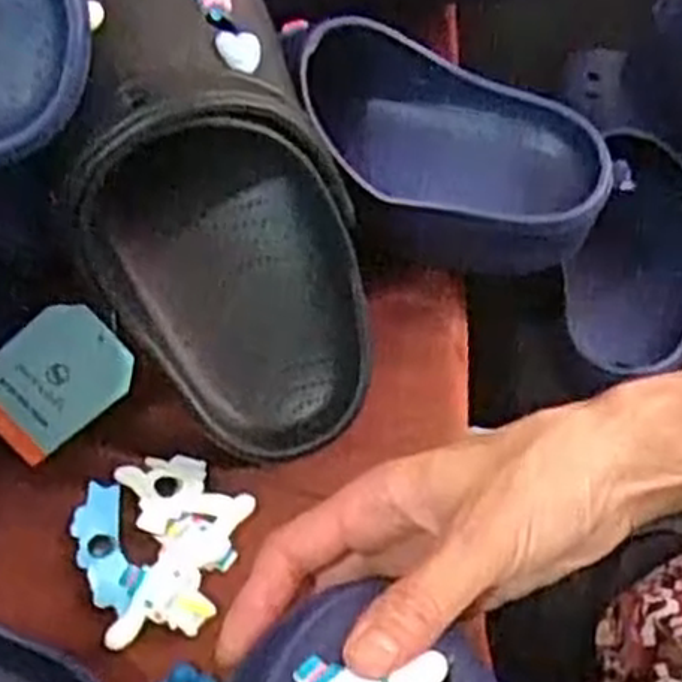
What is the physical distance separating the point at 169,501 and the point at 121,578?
1.52 inches

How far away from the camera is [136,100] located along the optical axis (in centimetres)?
37.3

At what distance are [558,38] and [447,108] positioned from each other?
29.1 centimetres

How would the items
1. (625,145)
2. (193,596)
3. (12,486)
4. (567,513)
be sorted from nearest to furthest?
(567,513), (193,596), (12,486), (625,145)

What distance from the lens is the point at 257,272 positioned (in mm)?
458

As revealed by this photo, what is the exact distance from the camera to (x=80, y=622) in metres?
0.445

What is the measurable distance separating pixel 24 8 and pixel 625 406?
0.774 feet

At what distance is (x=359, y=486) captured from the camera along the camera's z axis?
1.179ft

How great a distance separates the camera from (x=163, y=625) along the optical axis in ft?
1.455

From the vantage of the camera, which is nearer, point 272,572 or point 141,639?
point 272,572

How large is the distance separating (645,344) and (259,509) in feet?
1.040

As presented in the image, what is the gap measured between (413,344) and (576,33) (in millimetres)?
378

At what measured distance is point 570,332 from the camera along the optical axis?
68.6 centimetres

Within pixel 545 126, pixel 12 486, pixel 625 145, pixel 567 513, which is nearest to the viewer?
pixel 567 513

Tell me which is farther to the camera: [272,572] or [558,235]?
[558,235]

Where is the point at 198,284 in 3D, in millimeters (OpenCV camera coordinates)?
(-61, -24, 456)

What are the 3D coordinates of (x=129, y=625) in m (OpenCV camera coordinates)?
(-0.089, 0.120, 0.439)

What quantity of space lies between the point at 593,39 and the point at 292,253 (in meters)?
0.432

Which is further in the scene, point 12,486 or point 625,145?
point 625,145

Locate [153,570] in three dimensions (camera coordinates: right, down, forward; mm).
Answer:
(-80, 98, 444)

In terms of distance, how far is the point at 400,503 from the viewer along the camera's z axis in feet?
1.164

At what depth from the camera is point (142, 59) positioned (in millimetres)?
391

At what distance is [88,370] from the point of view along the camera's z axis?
0.463 meters
